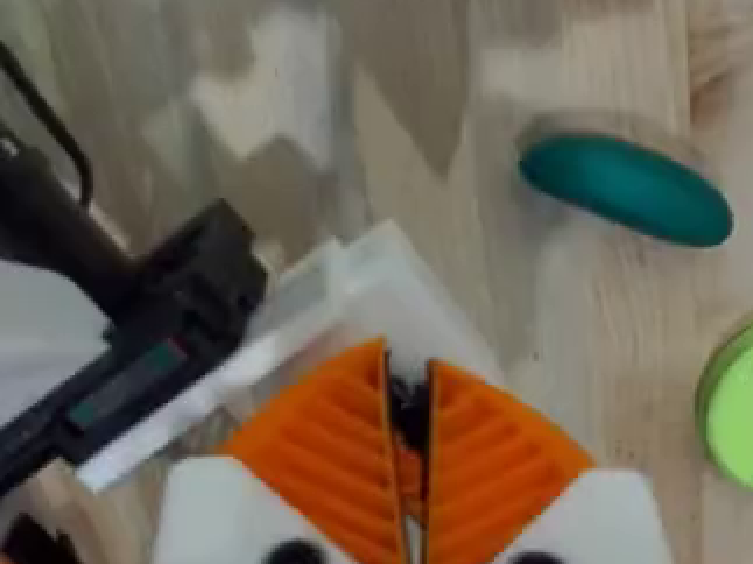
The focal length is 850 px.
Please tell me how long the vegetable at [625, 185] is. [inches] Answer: Approximately 3.6 in.
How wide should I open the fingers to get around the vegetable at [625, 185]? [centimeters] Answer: Approximately 3.2 cm.
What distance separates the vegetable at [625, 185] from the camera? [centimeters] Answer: Approximately 33.2 cm.
